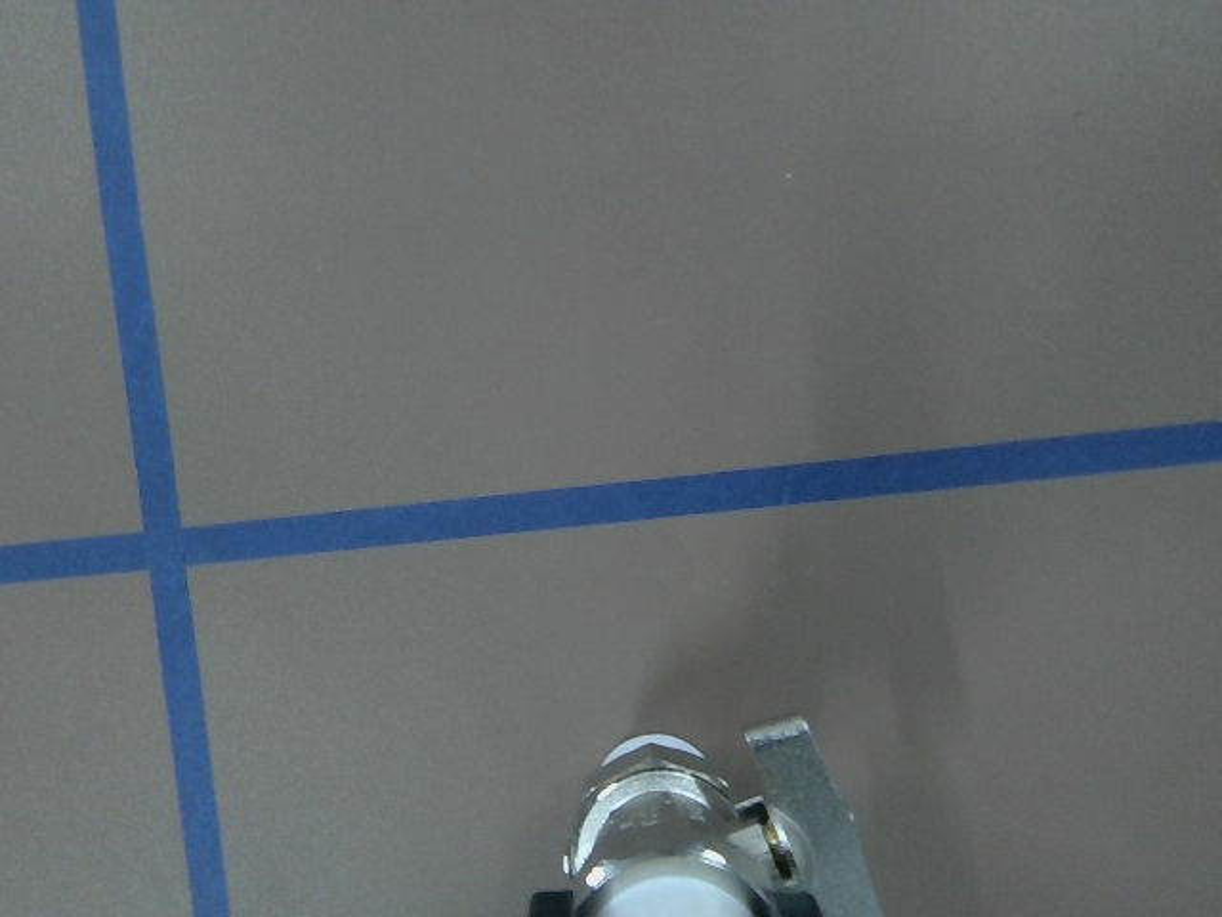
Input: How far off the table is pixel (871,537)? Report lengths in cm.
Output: Measured up from the table, pixel (871,537) is at 0.0 cm.
